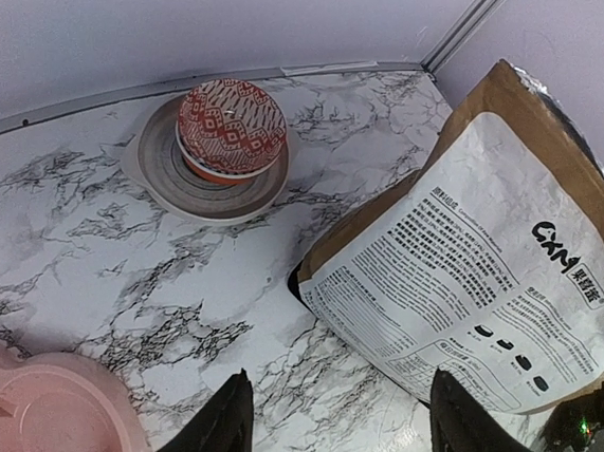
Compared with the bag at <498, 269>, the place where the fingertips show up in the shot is lower.
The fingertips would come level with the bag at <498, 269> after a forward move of 11.9 cm.
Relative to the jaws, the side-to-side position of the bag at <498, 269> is 10.6 cm to the right.
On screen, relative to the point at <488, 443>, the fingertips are higher.
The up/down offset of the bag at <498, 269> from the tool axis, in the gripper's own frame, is 4.3 cm down.
